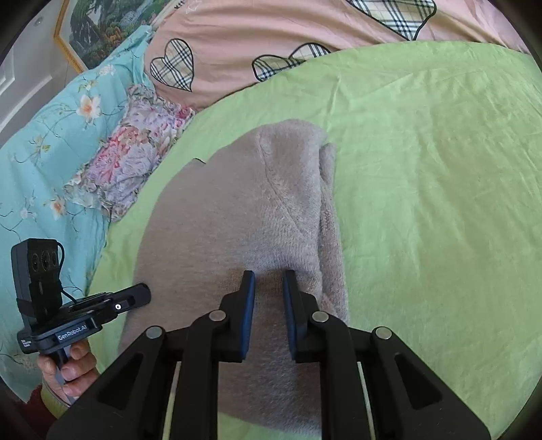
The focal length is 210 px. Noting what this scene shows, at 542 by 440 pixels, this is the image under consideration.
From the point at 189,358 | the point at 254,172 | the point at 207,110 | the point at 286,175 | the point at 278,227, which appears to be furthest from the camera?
the point at 207,110

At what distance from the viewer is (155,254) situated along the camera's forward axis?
0.180 m

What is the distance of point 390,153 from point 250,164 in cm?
14.6

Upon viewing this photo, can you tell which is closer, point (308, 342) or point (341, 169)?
point (308, 342)

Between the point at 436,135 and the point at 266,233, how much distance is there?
0.220 meters

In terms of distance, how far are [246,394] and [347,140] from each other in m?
0.258

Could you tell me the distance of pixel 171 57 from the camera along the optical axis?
1.373ft

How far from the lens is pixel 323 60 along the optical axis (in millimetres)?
330

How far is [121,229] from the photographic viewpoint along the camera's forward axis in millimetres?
436

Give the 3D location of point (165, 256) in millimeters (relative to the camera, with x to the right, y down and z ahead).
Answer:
(-92, 28, 170)

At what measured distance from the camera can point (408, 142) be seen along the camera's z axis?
182 mm

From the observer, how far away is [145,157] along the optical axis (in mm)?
530

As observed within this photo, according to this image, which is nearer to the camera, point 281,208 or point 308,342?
point 308,342

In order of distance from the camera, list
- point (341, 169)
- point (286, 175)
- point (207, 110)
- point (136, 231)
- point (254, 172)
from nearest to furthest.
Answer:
point (286, 175) < point (254, 172) < point (341, 169) < point (136, 231) < point (207, 110)

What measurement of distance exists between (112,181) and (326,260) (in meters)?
0.611

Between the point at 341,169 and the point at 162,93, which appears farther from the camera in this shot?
the point at 162,93

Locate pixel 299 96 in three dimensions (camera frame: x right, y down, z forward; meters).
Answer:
(0.054, -0.224, 0.316)

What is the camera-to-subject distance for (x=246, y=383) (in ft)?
0.311

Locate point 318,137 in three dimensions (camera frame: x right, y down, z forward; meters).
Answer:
(0.046, -0.081, 0.180)

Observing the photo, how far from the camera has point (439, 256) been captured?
0.110 metres

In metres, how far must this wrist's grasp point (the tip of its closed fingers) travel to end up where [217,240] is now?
0.049

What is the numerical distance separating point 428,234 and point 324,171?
11.0 cm

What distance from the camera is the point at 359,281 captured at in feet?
0.445

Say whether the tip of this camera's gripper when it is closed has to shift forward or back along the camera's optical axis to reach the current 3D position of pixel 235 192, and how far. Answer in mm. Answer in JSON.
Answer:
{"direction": "forward", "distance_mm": 39}

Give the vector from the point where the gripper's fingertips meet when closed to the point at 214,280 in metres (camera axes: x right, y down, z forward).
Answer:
(-0.037, 0.001, 0.003)

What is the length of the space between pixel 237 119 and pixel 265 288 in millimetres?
374

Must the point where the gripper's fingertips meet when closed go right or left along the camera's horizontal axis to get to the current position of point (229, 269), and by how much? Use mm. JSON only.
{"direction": "left", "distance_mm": 26}
